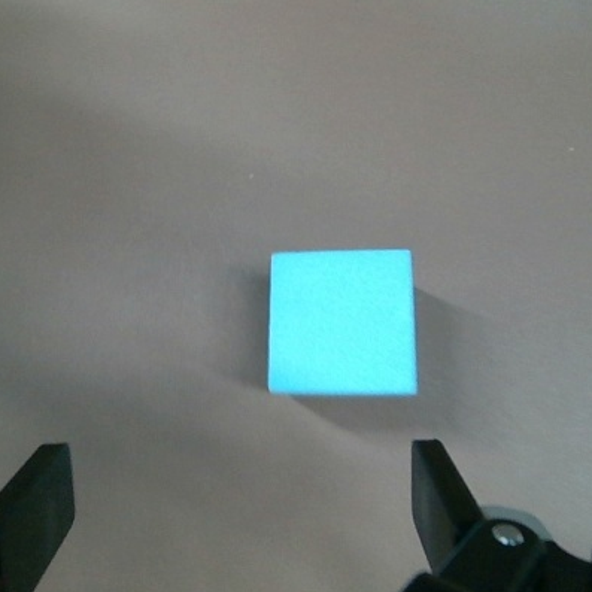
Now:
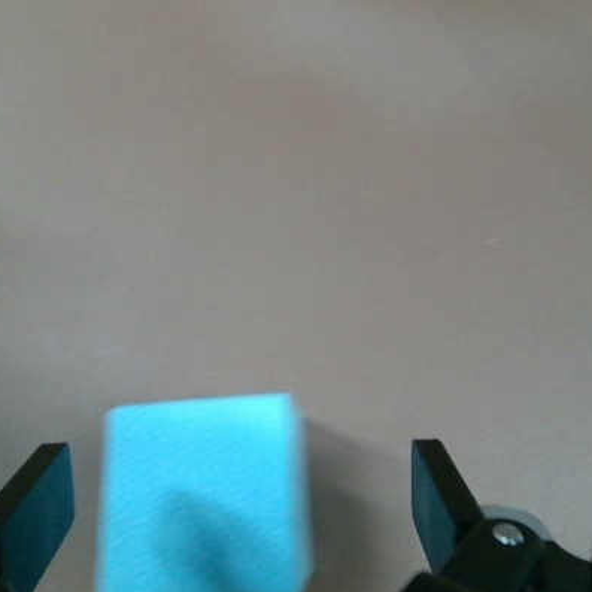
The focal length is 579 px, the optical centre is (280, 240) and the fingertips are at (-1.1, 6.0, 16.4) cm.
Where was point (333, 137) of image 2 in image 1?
[438, 52]
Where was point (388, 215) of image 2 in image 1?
[483, 123]
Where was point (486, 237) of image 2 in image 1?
[567, 146]
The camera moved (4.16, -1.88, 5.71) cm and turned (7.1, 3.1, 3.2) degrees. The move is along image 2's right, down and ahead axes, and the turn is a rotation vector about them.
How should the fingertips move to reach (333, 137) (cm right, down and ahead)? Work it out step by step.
In image 1: (438, 52)
Lens distortion: small
With the camera's turn undone = (438, 52) rotated by (-7.1, -3.1, -3.2) degrees = (392, 123)
Disparity in x = 392 - 333 = 59 px
Pixels from centre = 392 - 280 = 112 px
Depth = (focal length * move right - pixels from centre * move ahead) / disparity = (579 * 4.16 - 112 * 5.71) / 59 = (2408.64 - 639.52) / 59 = 1769.12 / 59 = 30.0 cm
Right of the camera = (x - centre x) * depth / focal length = (333 - 280) * 30.0 / 579 = 2.7 cm
Down from the camera = (y - centre y) * depth / focal length = (137 - 240) * 30.0 / 579 = -5.3 cm
Offset = (right, down, depth) - fingertips = (2.7, -5.3, 30.0) - (-1.1, 6.0, 16.4) = (3.8, -11.3, 13.6) cm
Between the fingers? no
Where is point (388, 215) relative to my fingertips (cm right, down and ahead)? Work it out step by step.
In image 1: (483, 123)
Lens distortion: small
With the camera's turn undone = (483, 123) rotated by (-7.1, -3.1, -3.2) degrees = (441, 188)
Disparity in x = 441 - 388 = 53 px
Pixels from centre = 441 - 280 = 161 px
Depth = (focal length * move right - pixels from centre * move ahead) / disparity = (579 * 4.16 - 161 * 5.71) / 53 = (2408.64 - 919.31) / 53 = 1489.33 / 53 = 28.1 cm
Right of the camera = (x - centre x) * depth / focal length = (388 - 280) * 28.1 / 579 = 5.2 cm
Down from the camera = (y - centre y) * depth / focal length = (215 - 240) * 28.1 / 579 = -1.2 cm
Offset = (right, down, depth) - fingertips = (5.2, -1.2, 28.1) - (-1.1, 6.0, 16.4) = (6.3, -7.2, 11.7) cm
Between the fingers? no
